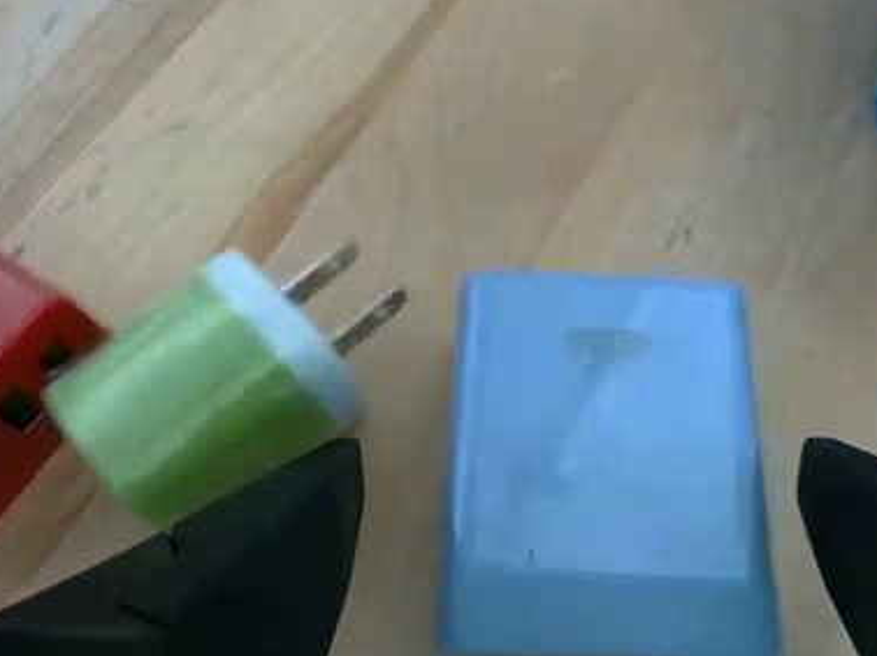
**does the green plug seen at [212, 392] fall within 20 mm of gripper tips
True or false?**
False.

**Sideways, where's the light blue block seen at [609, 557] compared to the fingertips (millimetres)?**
3 mm to the right, more or less.

